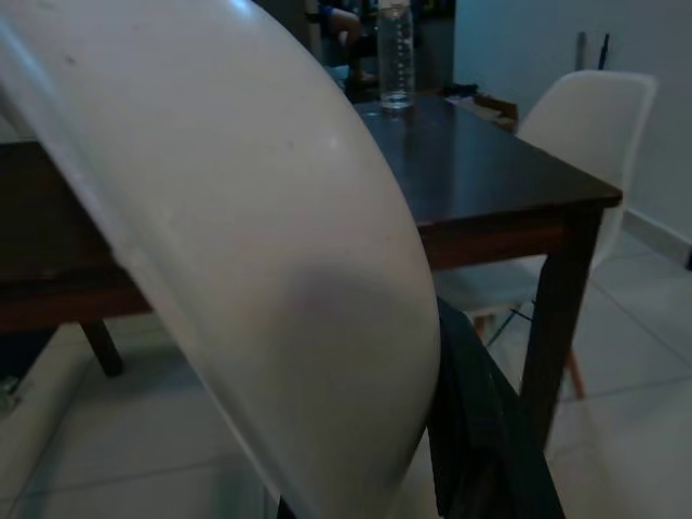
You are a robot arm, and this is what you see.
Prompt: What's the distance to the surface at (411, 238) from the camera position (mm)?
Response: Approximately 74 mm

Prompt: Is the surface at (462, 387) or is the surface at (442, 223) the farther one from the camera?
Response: The surface at (442, 223)

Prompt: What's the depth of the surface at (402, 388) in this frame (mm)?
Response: Approximately 67 mm

